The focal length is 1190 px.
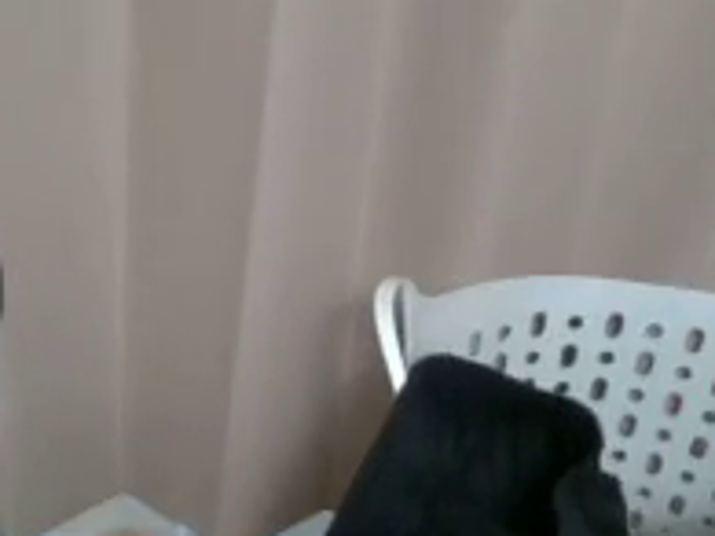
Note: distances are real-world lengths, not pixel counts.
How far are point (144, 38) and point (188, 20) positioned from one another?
52mm

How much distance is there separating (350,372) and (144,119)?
294 mm

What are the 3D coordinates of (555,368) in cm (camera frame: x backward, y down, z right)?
(-107.4, 9.1, 17.8)

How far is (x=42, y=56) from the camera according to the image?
2.915 ft

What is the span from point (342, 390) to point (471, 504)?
35.4cm

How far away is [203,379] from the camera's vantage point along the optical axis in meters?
1.05

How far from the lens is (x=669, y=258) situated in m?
1.03

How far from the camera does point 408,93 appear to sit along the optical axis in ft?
3.03

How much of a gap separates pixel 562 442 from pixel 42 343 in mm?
466

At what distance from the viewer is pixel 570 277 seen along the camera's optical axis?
1.04 m

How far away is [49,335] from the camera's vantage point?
1.02 m

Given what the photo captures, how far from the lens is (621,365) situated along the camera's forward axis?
1077 millimetres

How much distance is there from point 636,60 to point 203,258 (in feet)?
1.23

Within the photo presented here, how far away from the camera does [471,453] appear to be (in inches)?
30.32

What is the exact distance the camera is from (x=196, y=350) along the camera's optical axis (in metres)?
1.04

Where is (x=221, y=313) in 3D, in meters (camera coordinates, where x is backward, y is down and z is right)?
(-0.999, 0.039, -0.113)

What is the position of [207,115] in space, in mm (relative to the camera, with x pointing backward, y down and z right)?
(-915, -115, -114)
